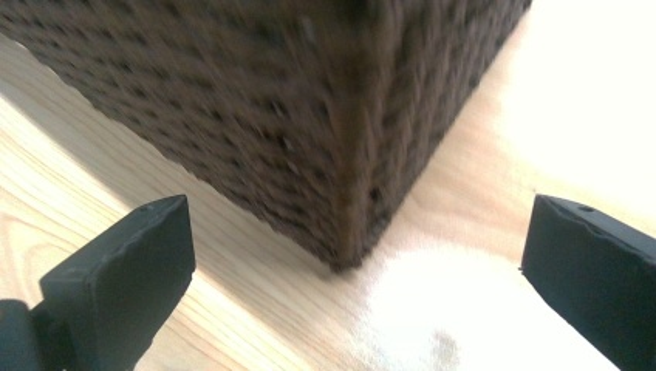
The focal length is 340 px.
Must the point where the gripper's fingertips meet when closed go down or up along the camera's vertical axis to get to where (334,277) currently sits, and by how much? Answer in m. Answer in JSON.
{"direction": "down", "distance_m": 0.034}

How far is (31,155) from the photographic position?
19.5 cm

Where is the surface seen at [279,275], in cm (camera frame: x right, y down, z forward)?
(-2.1, 4.0, 14.9)

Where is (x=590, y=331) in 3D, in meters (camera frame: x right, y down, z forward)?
(0.055, 0.031, 0.070)

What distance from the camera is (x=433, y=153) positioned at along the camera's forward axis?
17.6 centimetres

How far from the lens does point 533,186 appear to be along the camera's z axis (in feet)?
0.536

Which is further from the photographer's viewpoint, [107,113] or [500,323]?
[107,113]

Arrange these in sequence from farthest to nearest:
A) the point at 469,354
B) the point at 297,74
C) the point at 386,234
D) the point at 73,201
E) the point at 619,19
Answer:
the point at 619,19 > the point at 73,201 > the point at 386,234 > the point at 469,354 > the point at 297,74

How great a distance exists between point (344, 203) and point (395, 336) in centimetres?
7.2

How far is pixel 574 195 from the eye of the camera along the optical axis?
15.9cm

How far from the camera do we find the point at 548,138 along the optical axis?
17.7cm

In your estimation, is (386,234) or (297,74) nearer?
(297,74)

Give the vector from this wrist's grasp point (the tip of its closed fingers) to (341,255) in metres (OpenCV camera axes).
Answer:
(-0.004, 0.020, 0.016)

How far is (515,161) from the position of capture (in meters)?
0.171

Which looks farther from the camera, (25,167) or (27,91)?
(27,91)

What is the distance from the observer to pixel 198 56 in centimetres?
8.1

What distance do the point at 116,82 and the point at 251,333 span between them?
11.9 centimetres

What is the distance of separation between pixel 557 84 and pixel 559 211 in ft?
0.520

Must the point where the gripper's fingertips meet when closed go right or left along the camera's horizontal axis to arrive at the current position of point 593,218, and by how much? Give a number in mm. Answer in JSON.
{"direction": "right", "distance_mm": 49}

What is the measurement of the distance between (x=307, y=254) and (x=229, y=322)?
1.69 inches

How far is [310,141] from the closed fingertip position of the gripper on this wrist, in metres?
0.040

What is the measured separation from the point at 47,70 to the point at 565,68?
34.4 centimetres

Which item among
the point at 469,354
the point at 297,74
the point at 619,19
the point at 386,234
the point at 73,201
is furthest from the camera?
the point at 619,19

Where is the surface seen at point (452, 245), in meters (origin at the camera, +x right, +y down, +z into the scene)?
(0.056, 0.027, 0.151)

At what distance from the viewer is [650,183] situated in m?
0.160

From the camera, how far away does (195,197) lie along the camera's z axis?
0.173m

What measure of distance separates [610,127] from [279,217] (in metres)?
0.180
